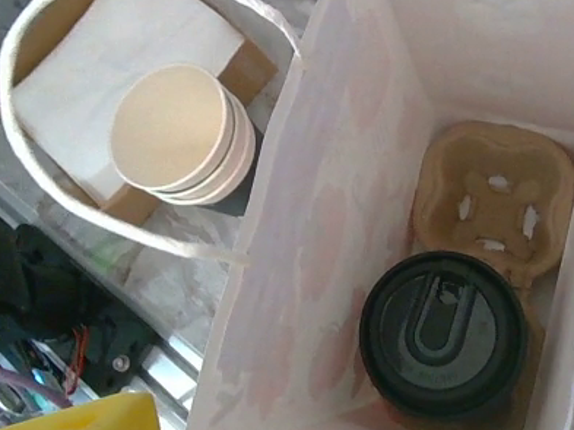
> For someone behind the camera facing the same way, is the cardboard carrier at [497, 201] on their left-hand side?
No
> If the cardboard carrier at [497, 201] is the target, is a rightward correction in the camera view the wrong move?
No
